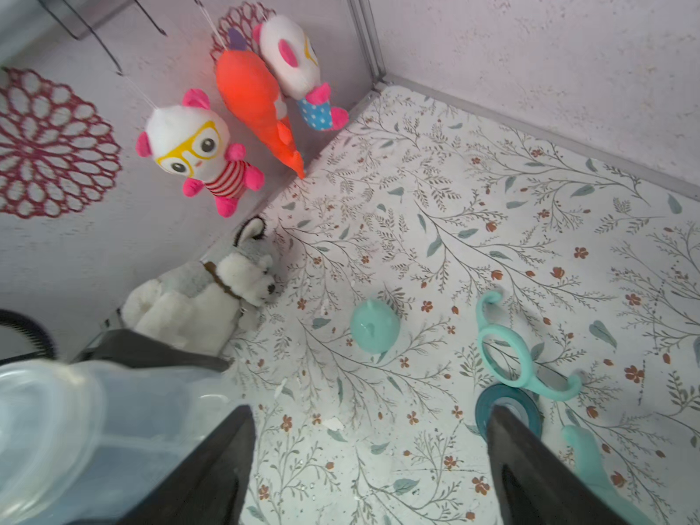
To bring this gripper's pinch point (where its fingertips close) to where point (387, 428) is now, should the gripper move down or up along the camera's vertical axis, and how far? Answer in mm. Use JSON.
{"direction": "down", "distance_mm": 147}

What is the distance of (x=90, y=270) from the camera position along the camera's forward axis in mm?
599

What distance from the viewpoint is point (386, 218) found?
0.51 m

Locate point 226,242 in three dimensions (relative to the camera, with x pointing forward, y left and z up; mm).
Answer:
(484, 194, 30)

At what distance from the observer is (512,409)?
1.023 feet

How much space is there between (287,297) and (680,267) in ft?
1.77

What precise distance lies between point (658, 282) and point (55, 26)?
81.0 cm

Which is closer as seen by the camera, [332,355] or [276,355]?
[332,355]

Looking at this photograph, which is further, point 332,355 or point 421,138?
point 421,138

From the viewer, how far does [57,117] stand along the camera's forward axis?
0.46 meters

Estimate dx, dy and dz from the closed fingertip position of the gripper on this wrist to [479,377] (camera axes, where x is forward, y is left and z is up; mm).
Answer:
(261, -155, -84)

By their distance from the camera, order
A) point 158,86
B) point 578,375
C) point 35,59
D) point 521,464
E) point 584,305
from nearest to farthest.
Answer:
point 521,464, point 578,375, point 584,305, point 35,59, point 158,86

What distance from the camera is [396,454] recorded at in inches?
14.04

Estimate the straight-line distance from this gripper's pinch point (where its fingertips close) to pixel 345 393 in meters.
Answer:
0.34

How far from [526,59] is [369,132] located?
0.30m

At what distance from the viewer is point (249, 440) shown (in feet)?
0.32

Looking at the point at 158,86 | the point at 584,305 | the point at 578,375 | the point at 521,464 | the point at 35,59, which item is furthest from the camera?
the point at 158,86

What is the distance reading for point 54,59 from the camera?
0.42 metres

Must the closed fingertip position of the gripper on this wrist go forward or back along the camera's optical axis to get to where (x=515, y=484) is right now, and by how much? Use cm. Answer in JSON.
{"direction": "back", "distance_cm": 1.7}

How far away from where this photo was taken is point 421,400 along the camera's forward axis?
14.60 inches

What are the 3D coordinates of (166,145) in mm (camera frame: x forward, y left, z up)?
(468, 279, 166)

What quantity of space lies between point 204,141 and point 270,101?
4.95 inches

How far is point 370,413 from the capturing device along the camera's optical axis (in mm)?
388

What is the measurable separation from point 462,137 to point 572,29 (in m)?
0.20

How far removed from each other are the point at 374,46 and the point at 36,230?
2.373 ft

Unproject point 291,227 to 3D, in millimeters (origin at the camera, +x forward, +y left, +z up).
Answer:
(586, 113, 65)

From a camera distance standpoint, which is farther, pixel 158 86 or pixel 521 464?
pixel 158 86
